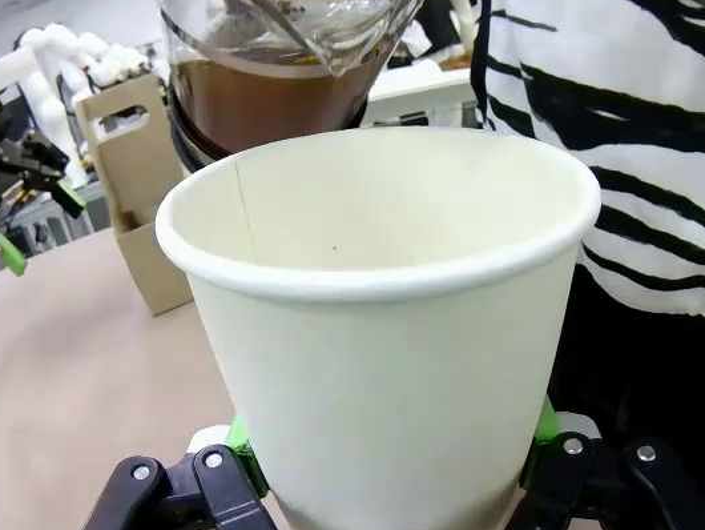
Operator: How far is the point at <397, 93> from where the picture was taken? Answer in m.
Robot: 1.459 m.
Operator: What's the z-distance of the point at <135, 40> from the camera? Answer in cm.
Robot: Maybe 513.1 cm.
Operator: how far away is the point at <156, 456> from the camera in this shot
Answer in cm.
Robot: Close to 29.2 cm.
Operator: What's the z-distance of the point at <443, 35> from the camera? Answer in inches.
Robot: About 107.7 in.
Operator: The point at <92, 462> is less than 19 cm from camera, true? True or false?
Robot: False
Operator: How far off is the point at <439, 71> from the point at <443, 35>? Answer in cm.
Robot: 129.3 cm or so.
